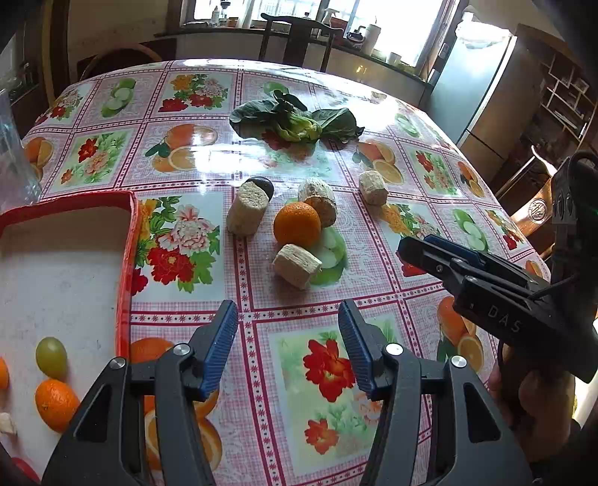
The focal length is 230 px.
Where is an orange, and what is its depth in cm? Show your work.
Location: (298, 225)
Edges: (274, 221), (320, 227)
Size in the image = sqrt((320 - 274)^2 + (227 - 221)^2) = 46 px
Real size: about 3.3 cm
Distance from the camera = focal length * real size / size in the image = 230 * 3.3 / 46 = 16.5 cm
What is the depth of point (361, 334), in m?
0.085
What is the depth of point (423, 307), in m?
0.172
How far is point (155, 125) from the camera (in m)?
0.225
